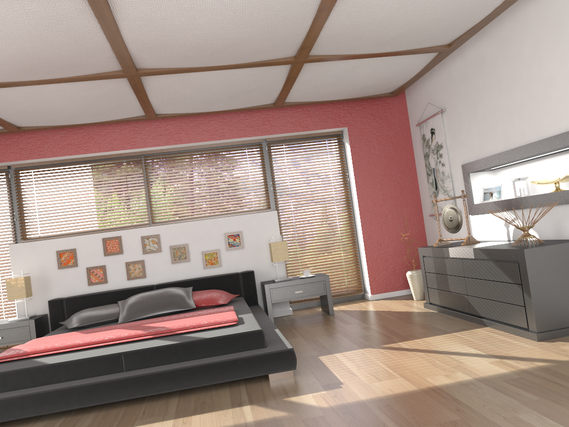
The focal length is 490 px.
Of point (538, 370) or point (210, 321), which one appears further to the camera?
point (210, 321)

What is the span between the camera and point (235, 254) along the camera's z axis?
5.57 meters

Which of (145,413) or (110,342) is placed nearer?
(145,413)

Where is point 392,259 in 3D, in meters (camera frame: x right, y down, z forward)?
(1.30, 0.55, 5.95)

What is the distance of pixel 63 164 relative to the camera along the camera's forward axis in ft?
18.6

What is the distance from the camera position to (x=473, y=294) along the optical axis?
4.00 meters

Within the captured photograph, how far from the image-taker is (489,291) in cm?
376

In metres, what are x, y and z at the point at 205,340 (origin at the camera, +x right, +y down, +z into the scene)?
(-0.52, 0.83, 3.23)

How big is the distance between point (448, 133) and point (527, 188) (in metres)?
1.12

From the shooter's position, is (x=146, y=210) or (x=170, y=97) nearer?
(x=170, y=97)

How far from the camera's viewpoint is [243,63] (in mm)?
4089

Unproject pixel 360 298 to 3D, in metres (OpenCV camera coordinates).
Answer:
(0.93, 1.04, 6.07)

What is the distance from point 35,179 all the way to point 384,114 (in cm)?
417

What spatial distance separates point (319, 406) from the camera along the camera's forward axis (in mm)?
2580

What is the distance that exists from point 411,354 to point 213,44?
2551 millimetres

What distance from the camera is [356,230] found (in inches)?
241

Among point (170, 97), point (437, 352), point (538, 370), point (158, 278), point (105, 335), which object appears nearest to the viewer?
point (538, 370)

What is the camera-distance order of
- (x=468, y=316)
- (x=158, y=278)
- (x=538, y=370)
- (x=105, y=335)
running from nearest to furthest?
(x=538, y=370)
(x=105, y=335)
(x=468, y=316)
(x=158, y=278)

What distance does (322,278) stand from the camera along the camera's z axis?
5.25 meters

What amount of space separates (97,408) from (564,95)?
378 centimetres

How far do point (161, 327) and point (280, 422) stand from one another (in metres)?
1.50

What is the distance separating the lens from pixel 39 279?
5.26 meters

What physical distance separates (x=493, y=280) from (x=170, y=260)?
3.34m
